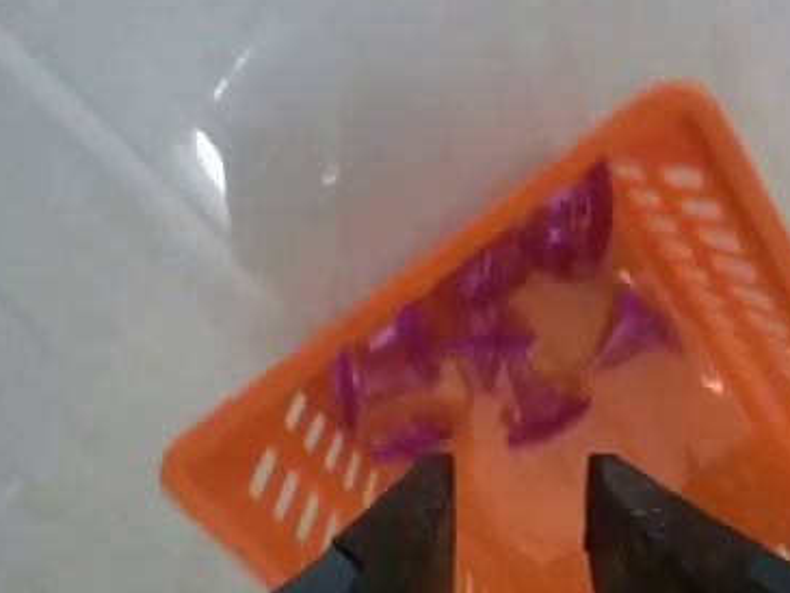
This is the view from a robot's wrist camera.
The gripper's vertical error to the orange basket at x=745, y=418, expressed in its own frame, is 21 mm down.
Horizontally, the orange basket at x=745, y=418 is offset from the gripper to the right.
